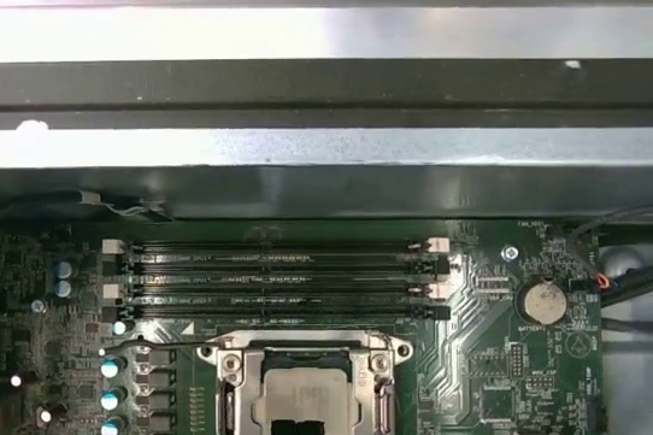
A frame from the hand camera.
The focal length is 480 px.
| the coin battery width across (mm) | 23 |
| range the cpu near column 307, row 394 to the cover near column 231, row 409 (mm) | 36 |
